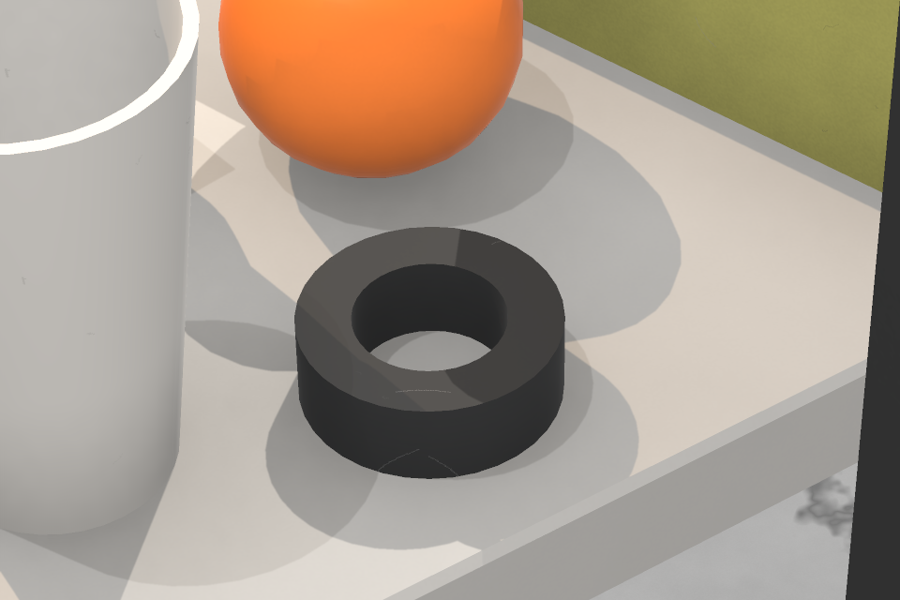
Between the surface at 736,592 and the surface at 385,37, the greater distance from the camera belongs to the surface at 736,592.
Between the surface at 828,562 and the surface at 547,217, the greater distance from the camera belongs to the surface at 828,562.
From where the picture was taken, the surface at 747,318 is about 75.4 cm away.
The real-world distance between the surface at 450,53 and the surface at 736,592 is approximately 112.8 cm.
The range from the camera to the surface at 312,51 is 74.9 cm.
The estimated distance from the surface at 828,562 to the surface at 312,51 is 115.5 cm.
